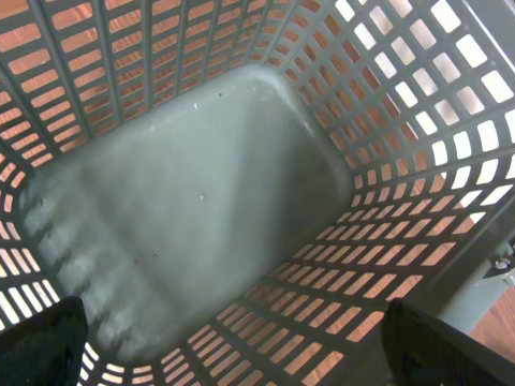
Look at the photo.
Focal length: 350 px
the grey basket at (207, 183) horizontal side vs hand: left
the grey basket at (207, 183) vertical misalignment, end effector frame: down: 81mm
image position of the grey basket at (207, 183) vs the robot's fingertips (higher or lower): higher
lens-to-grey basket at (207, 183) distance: 370mm
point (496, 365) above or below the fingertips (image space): below
